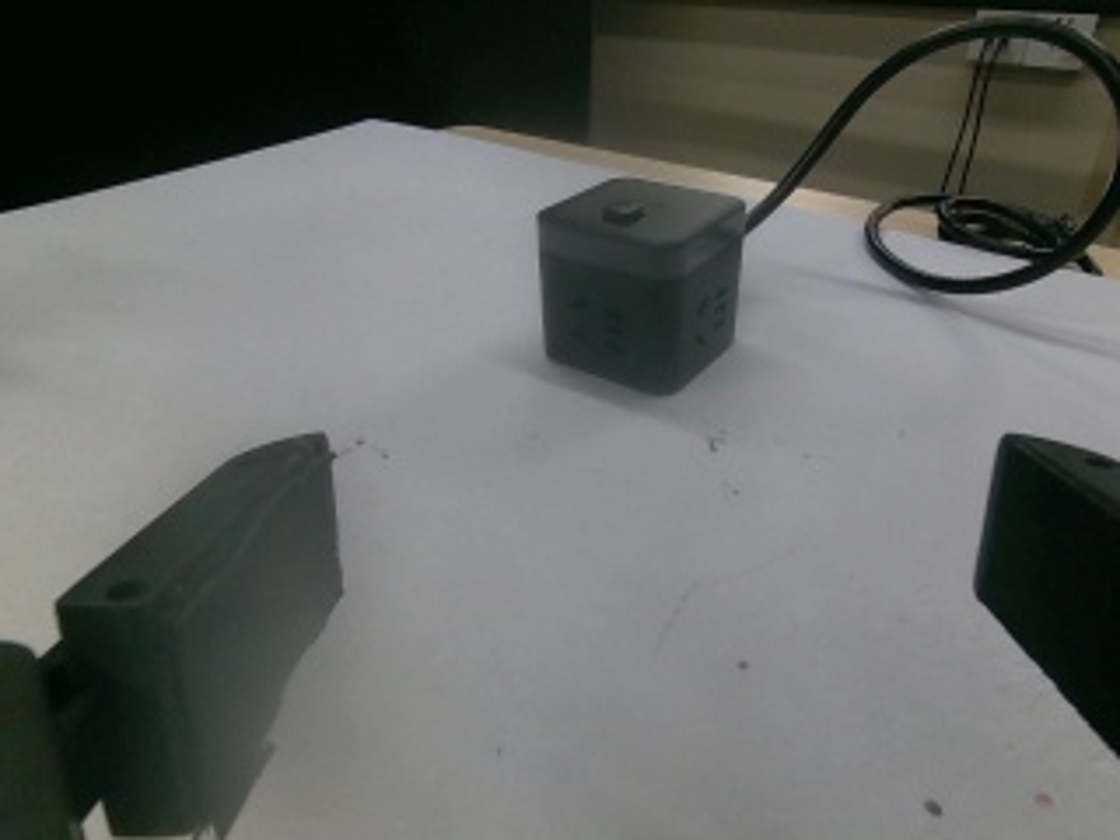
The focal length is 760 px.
A gripper closing on the black cube-shaped power socket needs an opening of about 2.8 in.
